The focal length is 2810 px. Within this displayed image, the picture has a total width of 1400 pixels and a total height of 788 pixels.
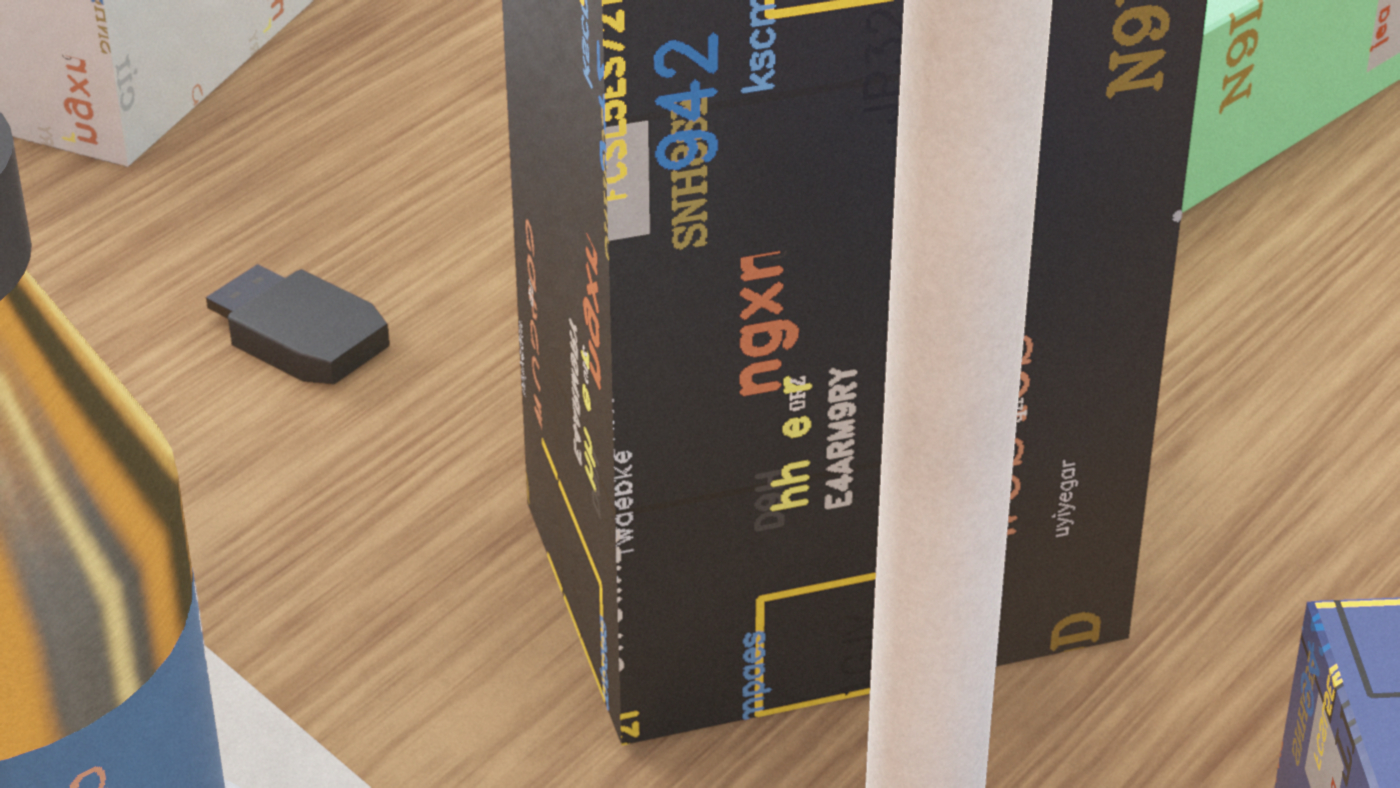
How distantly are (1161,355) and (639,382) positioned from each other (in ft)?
0.28

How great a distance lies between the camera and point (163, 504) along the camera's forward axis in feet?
1.01

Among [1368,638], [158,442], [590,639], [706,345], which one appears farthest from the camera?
[590,639]

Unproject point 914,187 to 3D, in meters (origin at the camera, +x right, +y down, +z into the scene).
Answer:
(0.020, -0.019, 0.257)

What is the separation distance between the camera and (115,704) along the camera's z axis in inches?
12.09

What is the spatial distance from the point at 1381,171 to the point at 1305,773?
0.24 m

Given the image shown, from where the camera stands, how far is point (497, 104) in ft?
1.98

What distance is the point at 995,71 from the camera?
0.25 m

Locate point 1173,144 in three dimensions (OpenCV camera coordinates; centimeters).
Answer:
(6.9, -3.6, 40.8)

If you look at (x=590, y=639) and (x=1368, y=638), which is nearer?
(x=1368, y=638)

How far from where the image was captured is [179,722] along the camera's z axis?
0.32 m

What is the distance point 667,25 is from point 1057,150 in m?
0.07

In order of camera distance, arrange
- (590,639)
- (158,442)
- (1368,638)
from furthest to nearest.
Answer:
1. (590,639)
2. (1368,638)
3. (158,442)

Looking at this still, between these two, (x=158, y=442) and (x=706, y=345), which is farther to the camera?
(x=706, y=345)

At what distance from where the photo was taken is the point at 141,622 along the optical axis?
0.31 m

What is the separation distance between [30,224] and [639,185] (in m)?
0.22

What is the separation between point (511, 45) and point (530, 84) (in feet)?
0.04

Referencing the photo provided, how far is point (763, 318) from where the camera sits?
0.41 meters

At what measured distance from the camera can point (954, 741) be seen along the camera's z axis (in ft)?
0.97

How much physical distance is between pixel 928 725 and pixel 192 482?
238 millimetres

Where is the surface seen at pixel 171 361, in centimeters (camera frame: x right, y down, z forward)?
(-10.0, -0.6, 53.2)

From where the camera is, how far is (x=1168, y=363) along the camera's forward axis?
1.741 feet

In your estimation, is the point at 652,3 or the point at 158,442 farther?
the point at 652,3
